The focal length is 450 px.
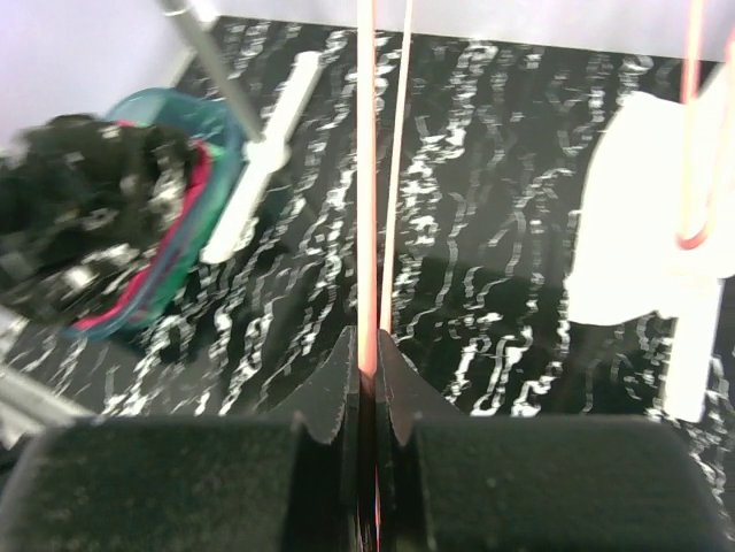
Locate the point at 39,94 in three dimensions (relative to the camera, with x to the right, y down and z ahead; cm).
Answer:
(-51.2, -28.7, 68.5)

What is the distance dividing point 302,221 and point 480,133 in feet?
0.891

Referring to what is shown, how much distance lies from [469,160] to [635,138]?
0.667ft

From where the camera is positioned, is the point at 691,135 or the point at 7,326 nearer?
the point at 691,135

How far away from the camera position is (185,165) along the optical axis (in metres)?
0.540

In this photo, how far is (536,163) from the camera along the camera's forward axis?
0.575 metres

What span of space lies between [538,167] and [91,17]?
0.739 meters

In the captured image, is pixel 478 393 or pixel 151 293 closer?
pixel 478 393

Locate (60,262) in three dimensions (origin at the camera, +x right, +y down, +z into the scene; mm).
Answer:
(-362, -21, 516)

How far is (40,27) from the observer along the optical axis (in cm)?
66.2

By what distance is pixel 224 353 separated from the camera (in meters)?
0.577

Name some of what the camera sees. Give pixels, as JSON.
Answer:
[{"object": "empty pink hanger", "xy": [365, 173]}]

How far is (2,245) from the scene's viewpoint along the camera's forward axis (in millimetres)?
472

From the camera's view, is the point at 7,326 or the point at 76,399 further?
the point at 7,326

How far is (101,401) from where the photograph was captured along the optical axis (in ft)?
1.948

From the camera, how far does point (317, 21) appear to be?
76.5 cm

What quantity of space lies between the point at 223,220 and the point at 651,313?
0.546 m

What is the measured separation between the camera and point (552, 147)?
0.578m
